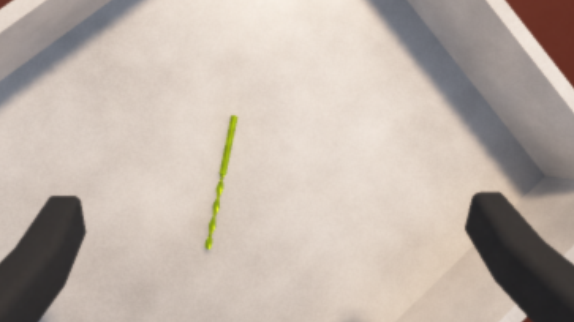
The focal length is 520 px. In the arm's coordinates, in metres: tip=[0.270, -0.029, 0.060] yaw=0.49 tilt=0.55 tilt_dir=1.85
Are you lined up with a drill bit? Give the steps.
Drill bit: pixel (222, 175)
Where the gripper would land: (241, 185)
Offset right in the picture ≈ -0.008 m
Offset up in the picture ≈ 0.004 m
Picture right, in the arm's axes = (cos(yaw), sin(yaw)) = (cos(0.49), sin(0.49)) = (0.882, 0.471)
Picture up, in the arm's axes = (-sin(yaw), cos(yaw)) = (-0.471, 0.882)
Move = offset right × picture right + offset up × picture up = -0.008 × (0.882, 0.471) + 0.004 × (-0.471, 0.882) = (-0.009, 0.000) m
Target = tip + move = (0.270, -0.029) + (-0.009, 0.000) = (0.261, -0.029) m
Distance to move = √((-0.009)² + 0.000²) = 0.009 m
Lined up (within 0.02 m)? 0.009 < 0.02, so yes
